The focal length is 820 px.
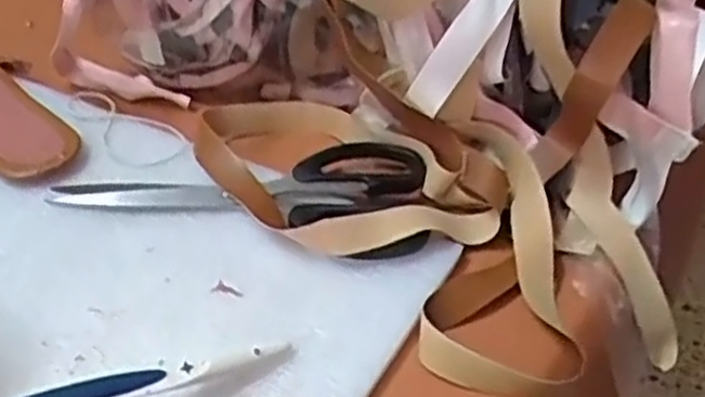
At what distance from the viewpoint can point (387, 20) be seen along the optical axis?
15.66 inches

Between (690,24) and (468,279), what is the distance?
0.494 ft

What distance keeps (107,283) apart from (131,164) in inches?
3.54

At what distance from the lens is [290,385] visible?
0.35 meters

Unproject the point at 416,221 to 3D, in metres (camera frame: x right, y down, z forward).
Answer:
(0.031, 0.012, 0.414)

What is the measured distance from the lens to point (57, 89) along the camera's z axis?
513 mm

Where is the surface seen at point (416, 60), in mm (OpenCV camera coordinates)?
(31, -68, 417)

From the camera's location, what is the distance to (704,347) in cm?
131.6

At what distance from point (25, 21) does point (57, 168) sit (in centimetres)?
19.3

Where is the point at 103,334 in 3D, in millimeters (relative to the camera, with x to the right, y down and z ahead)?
(-116, 63, 367)

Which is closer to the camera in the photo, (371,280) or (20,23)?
(371,280)

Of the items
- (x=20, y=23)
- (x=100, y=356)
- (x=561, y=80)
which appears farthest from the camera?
(x=20, y=23)

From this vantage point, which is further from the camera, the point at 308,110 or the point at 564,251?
the point at 308,110

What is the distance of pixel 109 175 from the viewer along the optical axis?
0.45 m

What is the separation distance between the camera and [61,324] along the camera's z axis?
1.219ft

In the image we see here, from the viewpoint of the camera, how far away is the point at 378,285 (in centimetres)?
40.4

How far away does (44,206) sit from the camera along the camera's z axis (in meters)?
0.43

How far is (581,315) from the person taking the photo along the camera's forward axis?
1.355 feet

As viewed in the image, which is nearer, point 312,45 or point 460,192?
point 460,192

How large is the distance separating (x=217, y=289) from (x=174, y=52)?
0.18 meters

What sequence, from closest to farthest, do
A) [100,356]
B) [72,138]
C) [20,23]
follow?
[100,356], [72,138], [20,23]

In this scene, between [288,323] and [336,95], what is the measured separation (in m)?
0.16

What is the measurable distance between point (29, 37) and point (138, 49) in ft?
0.42
